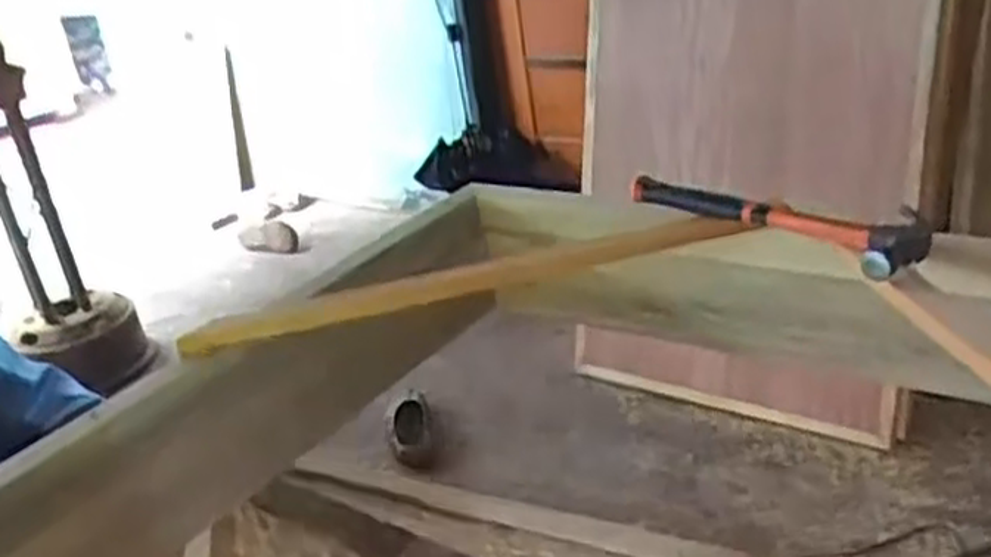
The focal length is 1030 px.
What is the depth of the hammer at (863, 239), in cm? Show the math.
Edges: (632, 196), (932, 233)
Physical span across the view ≈ 29.9 cm
Span in pixels = √((932 − 632)² + (233 − 196)²) = 302 px
Distance = focal length × physical span ÷ span in pixels = 1030 × 29.9 ÷ 302 = 102.0 cm
